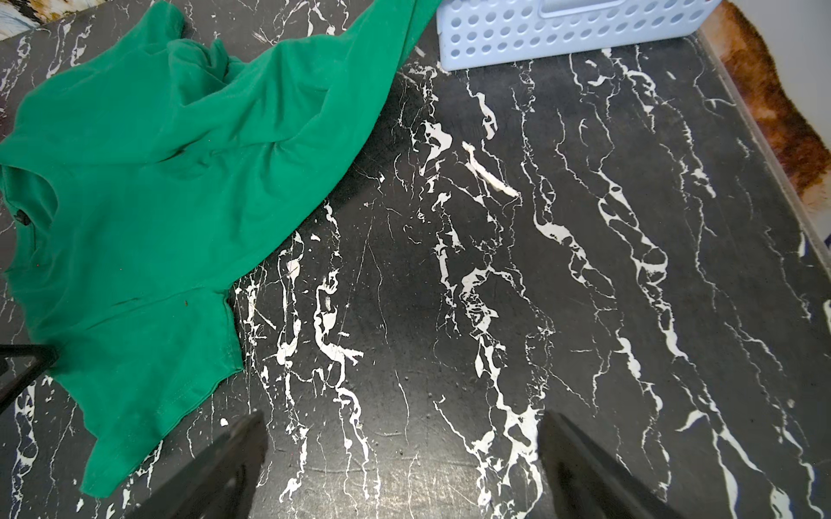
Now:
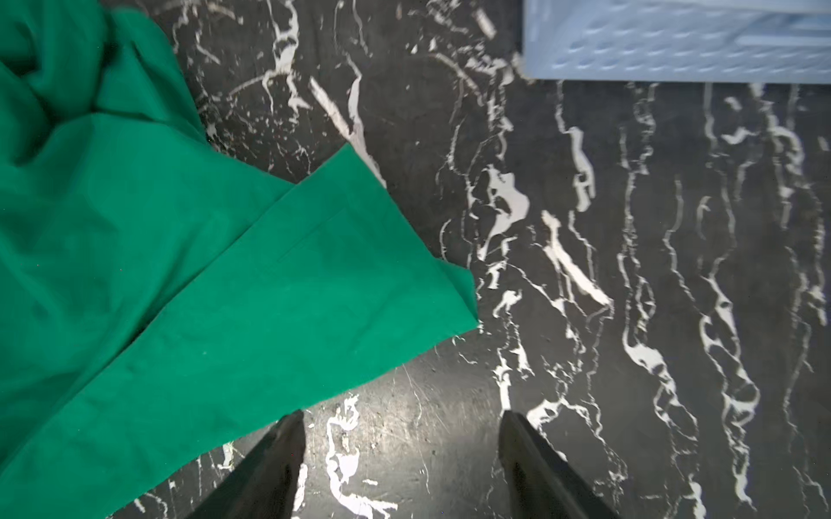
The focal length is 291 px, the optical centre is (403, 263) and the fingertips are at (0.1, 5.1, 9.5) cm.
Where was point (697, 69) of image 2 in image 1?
[546, 43]
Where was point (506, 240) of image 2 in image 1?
[438, 162]
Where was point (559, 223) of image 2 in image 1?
[474, 148]
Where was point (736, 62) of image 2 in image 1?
[565, 33]
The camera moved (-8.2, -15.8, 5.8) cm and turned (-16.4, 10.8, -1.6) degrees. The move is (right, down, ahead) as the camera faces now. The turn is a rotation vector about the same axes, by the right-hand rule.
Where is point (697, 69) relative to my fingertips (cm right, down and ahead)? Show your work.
Match in image 1: (546, 43)
Lens distortion: small
With the camera's turn undone = (546, 43) rotated by (16.4, -10.8, 1.6) degrees = (524, -93)
Disparity in x = 524 - 697 = -173 px
Pixels from centre = 524 - 403 = 121 px
Depth = (focal length × move right - pixels from centre × move ahead) / disparity = (291 × (-8.2) - 121 × 5.8) / (-173) = (-2386.2 - 701.8) / (-173) = -3088 / (-173) = 17.8 cm
Right of the camera ≈ 18.1 cm
Down from the camera ≈ -11.0 cm
Offset = (right, down, depth) - fingertips = (18.1, -11.0, 17.8) - (0.1, 5.1, 9.5) = (18.0, -16.1, 8.3) cm
Is that point where the fingertips would close? no
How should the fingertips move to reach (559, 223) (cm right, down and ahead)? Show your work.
Match in image 1: (474, 148)
Lens distortion: small
With the camera's turn undone = (474, 148) rotated by (16.4, -10.8, 1.6) degrees = (430, 44)
Disparity in y = 44 - 223 = -179 px
Pixels from centre = 44 - 263 = -219 px
Depth = (focal length × move down - pixels from centre × move ahead) / disparity = (291 × (-15.8) - (-219) × 5.8) / (-179) = (-4597.8 - (-1270.2)) / (-179) = -3327.6 / (-179) = 18.6 cm
Right of the camera ≈ 10.0 cm
Down from the camera ≈ -2.4 cm
Offset = (right, down, depth) - fingertips = (10.0, -2.4, 18.6) - (0.1, 5.1, 9.5) = (9.9, -7.5, 9.1) cm
Is that point where the fingertips would close? no
